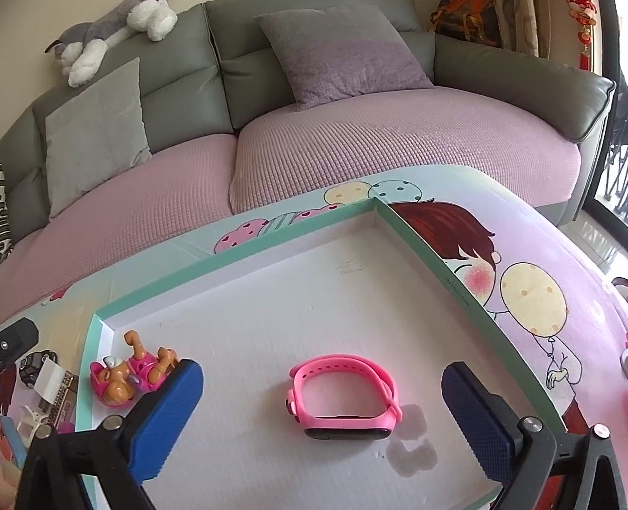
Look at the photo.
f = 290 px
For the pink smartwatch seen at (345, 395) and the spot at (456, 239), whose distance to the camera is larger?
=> Depth comparison of the pink smartwatch seen at (345, 395) and the spot at (456, 239): the farther is the spot at (456, 239).
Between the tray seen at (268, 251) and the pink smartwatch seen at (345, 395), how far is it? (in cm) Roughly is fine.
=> As the crow flies, the pink smartwatch seen at (345, 395) to the tray seen at (268, 251) is 14 centimeters.
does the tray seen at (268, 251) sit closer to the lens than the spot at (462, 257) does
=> no
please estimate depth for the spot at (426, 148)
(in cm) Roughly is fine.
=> The estimated depth of the spot at (426, 148) from the camera is 41 centimeters.
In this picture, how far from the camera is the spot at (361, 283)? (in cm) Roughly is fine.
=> The spot at (361, 283) lies at roughly 22 centimeters from the camera.
